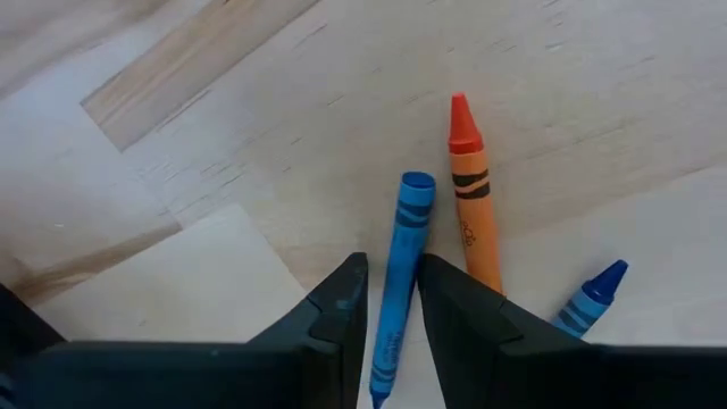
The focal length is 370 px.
Reading the image line by line, starting at the top like a page of text, which of the orange-red crayon @ (468, 157) or the blue crayon @ (592, 300) comes earlier?
=> The orange-red crayon
In image terms, which way, left or right, should the gripper shift to go from the blue crayon @ (592, 300) over to the orange-red crayon @ (468, 157)?
=> Left
If the blue crayon @ (592, 300) were moved farther out on its current side of the gripper, which way would it go in the image, right or left?
=> Right
